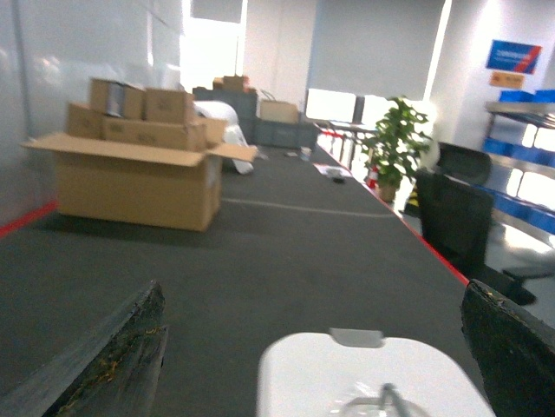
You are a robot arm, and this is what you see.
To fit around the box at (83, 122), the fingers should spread 11.0 cm.
